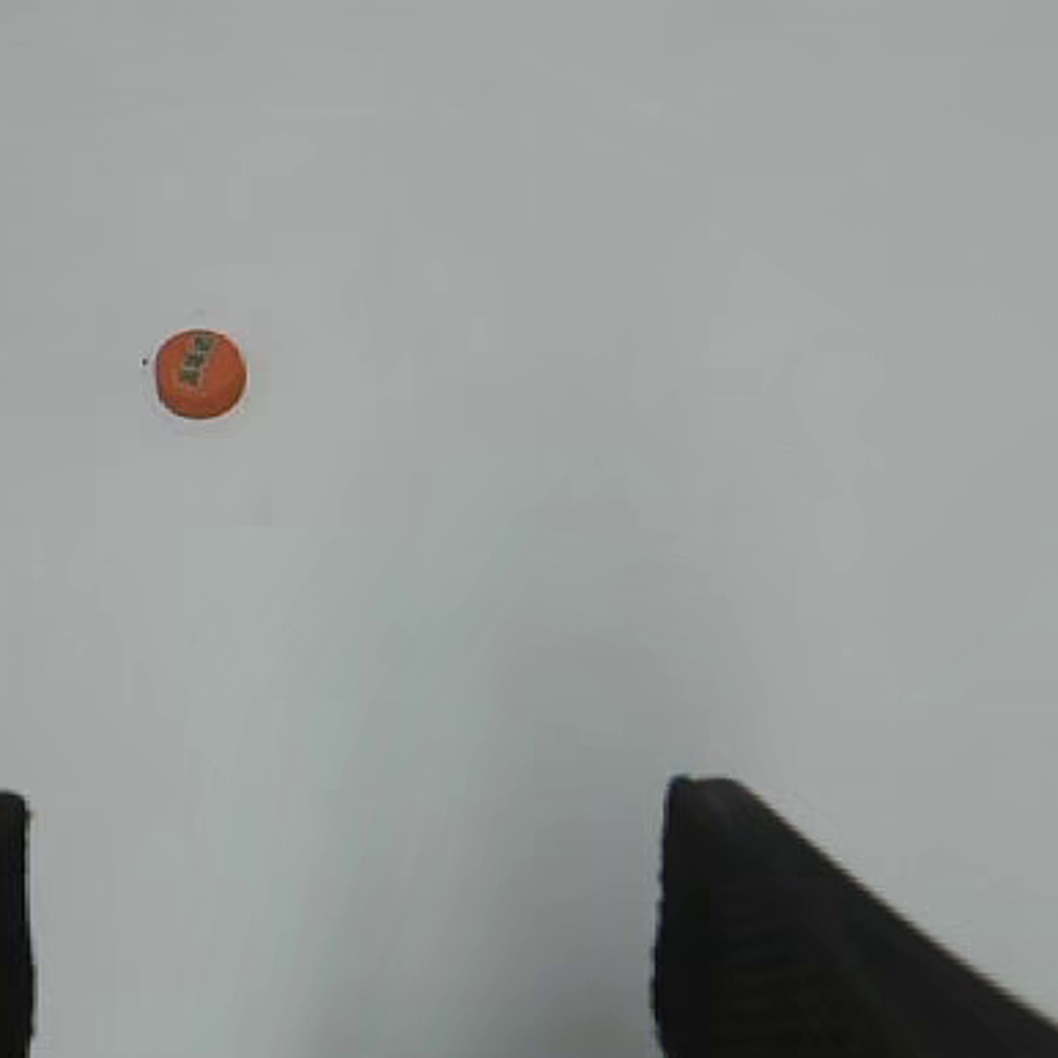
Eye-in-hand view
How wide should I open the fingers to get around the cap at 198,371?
2.9 centimeters

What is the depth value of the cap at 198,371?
43.8 centimeters

